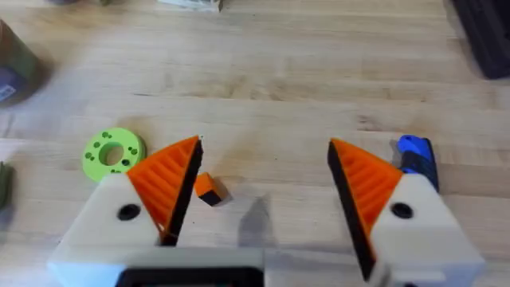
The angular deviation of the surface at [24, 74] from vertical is 5°.
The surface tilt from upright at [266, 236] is 90°.
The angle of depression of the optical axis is 70°.
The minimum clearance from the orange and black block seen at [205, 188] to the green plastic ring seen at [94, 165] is 11 cm.
